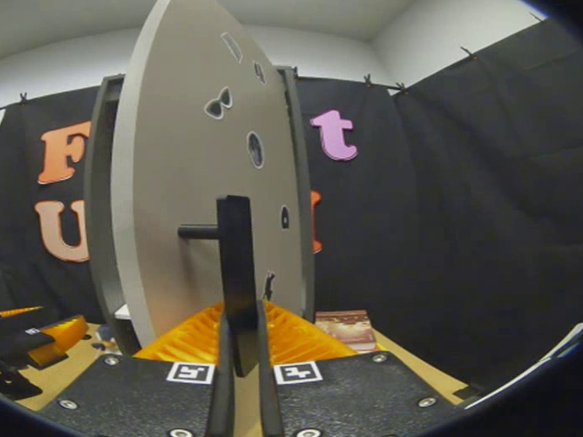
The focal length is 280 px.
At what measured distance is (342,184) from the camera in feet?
3.487

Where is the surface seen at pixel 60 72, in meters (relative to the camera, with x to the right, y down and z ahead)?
(-1.601, -1.189, 1.082)

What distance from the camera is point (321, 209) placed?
1042mm

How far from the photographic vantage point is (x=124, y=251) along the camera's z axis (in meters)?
0.104

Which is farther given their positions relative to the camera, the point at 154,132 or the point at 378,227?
the point at 378,227

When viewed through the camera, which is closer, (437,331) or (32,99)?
(32,99)

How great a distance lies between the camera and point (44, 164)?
24.96 inches

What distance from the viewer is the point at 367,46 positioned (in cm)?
197.4

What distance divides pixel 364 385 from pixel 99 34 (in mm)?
2469

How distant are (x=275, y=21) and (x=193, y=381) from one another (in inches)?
98.41

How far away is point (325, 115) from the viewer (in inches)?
42.46

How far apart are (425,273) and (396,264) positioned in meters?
0.165

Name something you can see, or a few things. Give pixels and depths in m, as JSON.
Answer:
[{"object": "door handle", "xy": [237, 268], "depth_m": 0.130}]

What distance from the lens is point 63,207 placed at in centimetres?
68.3

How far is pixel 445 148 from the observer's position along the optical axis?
0.950 metres

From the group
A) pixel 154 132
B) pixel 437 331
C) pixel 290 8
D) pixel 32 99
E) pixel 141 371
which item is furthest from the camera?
pixel 290 8

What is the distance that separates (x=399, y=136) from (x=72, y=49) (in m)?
2.353

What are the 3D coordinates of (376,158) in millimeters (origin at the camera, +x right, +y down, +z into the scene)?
(377, -285, 1095)
